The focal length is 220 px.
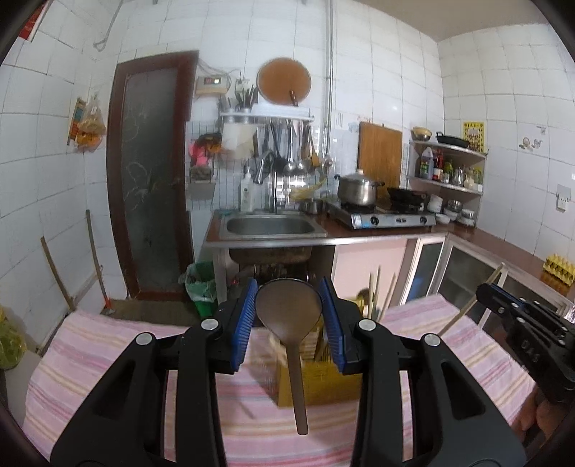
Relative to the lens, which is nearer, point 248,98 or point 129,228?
point 248,98

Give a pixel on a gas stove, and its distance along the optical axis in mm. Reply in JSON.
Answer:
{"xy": [388, 216], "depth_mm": 1176}

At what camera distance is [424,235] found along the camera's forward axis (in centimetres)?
119.8

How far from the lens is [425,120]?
5.244ft

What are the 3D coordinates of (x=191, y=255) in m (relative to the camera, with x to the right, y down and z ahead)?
(-0.692, 0.193, 1.488)

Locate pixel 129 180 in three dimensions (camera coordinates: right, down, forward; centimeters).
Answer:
(-109.2, -33.2, 123.1)

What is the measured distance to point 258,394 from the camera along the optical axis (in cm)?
28.7

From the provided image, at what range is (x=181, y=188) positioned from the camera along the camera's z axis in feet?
4.381

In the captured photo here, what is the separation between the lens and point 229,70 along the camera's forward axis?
3.757ft

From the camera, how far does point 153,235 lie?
54.91 inches

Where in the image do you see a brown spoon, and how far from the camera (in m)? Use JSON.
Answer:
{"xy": [289, 316], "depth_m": 0.103}

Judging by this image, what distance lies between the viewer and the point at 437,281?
133.4 cm

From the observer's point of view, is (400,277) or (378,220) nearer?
(378,220)

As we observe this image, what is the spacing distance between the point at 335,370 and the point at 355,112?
1.654m

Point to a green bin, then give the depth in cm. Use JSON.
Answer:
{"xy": [203, 287], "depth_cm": 115.3}

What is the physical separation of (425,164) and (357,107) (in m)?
0.736

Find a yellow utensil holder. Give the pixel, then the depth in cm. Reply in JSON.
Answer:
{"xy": [323, 384], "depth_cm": 24.7}

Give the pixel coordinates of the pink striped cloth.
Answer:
(108, 359)

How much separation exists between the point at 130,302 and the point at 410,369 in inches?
78.39

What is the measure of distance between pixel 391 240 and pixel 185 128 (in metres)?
1.412

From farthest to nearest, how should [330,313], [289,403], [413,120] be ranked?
[413,120], [289,403], [330,313]

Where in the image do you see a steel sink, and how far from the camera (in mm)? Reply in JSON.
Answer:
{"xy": [270, 226], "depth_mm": 1173}

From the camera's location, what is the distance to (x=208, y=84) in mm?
1127
